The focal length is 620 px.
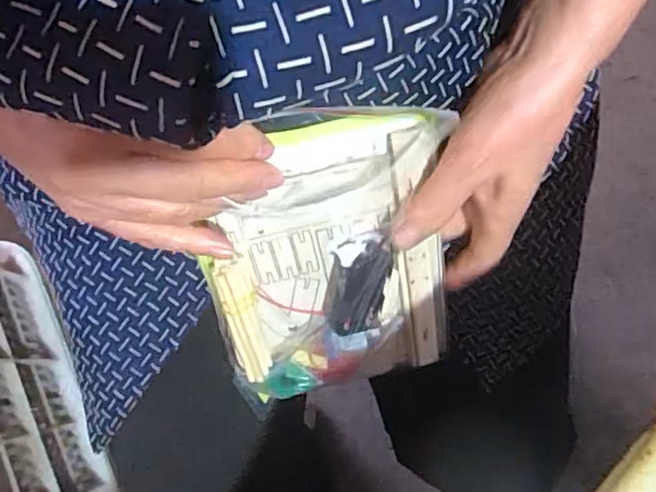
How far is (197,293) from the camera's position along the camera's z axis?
1.219ft

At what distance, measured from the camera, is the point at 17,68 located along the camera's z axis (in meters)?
0.168

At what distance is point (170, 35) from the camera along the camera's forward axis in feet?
0.475

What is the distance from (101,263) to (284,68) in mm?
264

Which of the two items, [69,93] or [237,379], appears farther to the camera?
[237,379]

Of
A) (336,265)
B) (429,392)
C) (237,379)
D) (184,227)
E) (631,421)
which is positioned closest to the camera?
(184,227)

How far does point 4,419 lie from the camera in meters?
0.492

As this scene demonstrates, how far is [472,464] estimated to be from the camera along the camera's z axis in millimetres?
526

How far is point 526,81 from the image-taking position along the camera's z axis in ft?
0.957

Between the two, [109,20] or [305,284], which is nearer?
[109,20]

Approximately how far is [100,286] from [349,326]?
0.512 feet

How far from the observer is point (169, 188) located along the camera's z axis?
0.266m

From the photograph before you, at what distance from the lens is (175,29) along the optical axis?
14.4 centimetres

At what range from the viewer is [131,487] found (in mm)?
611

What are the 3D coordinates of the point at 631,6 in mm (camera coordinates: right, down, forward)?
(141, -111, 285)

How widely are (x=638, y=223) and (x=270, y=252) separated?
2.612ft

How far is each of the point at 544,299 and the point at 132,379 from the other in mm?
274

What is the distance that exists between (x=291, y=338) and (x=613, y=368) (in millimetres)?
666

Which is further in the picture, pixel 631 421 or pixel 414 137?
pixel 631 421

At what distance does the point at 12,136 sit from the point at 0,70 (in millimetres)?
101

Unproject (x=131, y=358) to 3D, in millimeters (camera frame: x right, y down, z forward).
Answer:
(-123, 70, 384)

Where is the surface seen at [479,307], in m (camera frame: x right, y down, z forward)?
(0.103, 0.042, 0.417)

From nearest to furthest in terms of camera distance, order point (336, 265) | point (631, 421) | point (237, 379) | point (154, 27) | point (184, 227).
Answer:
point (154, 27) → point (184, 227) → point (336, 265) → point (237, 379) → point (631, 421)
